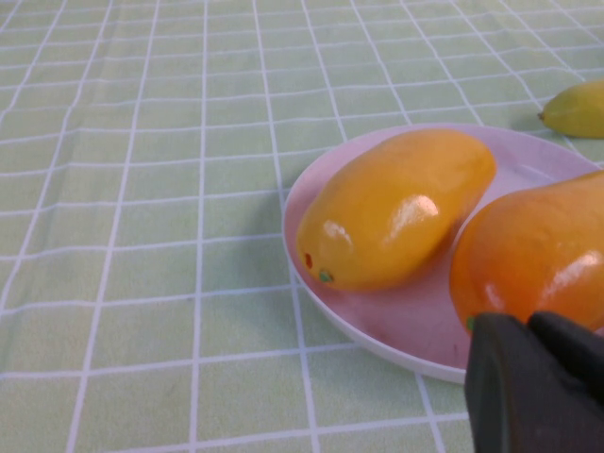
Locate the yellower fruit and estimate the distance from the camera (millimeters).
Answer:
(397, 208), 249 millimeters

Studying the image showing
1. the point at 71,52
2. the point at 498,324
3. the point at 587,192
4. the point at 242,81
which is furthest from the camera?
the point at 71,52

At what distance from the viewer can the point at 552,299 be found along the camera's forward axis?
0.208 metres

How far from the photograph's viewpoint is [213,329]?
26.9cm

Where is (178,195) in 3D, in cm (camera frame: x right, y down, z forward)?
(-7.2, -2.6, 34.5)

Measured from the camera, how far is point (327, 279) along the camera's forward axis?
0.826 ft

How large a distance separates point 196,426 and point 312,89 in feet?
0.936

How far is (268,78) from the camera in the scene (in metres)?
0.452

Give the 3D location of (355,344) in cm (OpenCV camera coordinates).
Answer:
(2.6, 4.8, 26.1)

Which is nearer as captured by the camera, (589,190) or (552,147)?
(589,190)

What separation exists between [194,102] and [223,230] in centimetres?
14.9

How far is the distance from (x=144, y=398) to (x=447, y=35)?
406mm

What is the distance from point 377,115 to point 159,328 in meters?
0.225

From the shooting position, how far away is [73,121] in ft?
1.344

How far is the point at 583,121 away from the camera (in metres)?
0.364

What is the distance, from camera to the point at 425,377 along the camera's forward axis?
0.812ft

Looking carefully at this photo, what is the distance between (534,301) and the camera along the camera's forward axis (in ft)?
0.686

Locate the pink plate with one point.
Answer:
[377,325]

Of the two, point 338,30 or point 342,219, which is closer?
point 342,219
